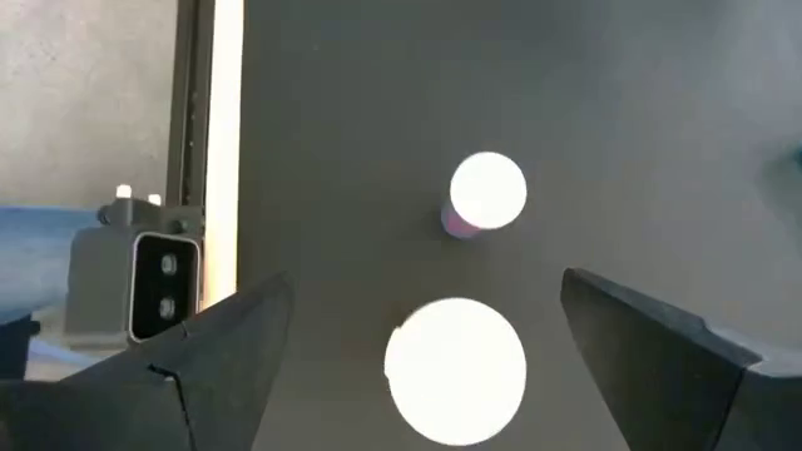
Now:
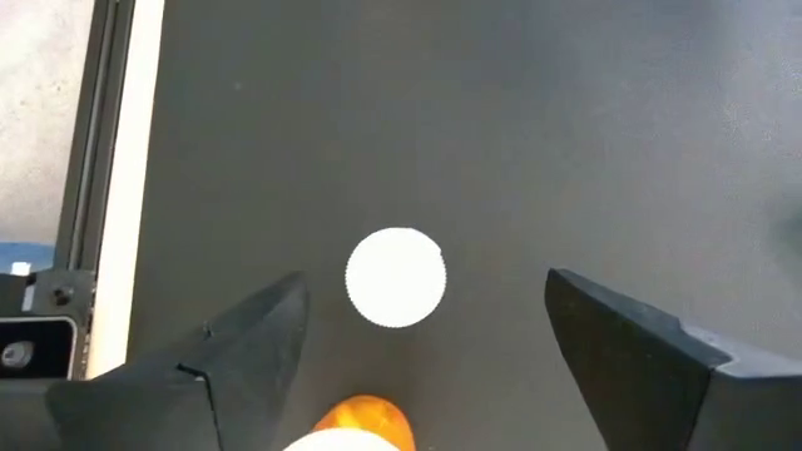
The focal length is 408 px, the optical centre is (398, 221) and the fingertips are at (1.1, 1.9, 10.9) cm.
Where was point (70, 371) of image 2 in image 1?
[198, 285]
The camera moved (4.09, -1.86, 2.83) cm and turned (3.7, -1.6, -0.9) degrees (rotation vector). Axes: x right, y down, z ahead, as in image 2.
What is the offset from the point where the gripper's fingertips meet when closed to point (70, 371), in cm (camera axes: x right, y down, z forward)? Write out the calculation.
In image 1: (198, 285)
Lens distortion: small
With the camera's turn undone = (198, 285) rotated by (-3.7, 1.6, 0.9) degrees = (208, 308)
Disparity in x = 208 - 70 = 138 px
Pixels from centre = 208 - 398 = -190 px
Depth = (focal length · move right - pixels from centre · move ahead) / disparity = (408 · 4.09 - (-190) · 2.83) / 138 = (1668.72 - (-537.7)) / 138 = 2206.42 / 138 = 16.0 cm
Right of the camera ≈ -13.0 cm
Down from the camera ≈ 6.0 cm
From the fingertips = (right, down, depth) - fingertips = (-13.0, 6.0, 16.0) - (1.1, 1.9, 10.9) = (-14.1, 4.1, 5.1) cm
Between the fingers? no
